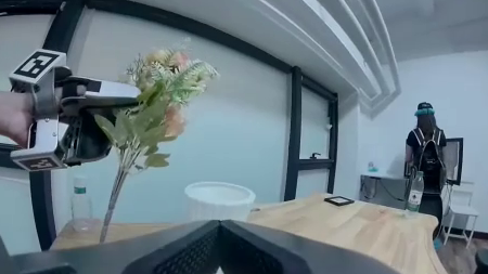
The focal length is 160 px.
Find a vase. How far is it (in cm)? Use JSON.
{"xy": [222, 192], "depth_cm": 18.7}
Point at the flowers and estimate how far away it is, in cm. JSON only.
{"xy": [159, 90], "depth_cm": 20.9}
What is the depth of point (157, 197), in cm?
86.9
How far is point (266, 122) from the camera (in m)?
1.277
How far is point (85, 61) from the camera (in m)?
0.658
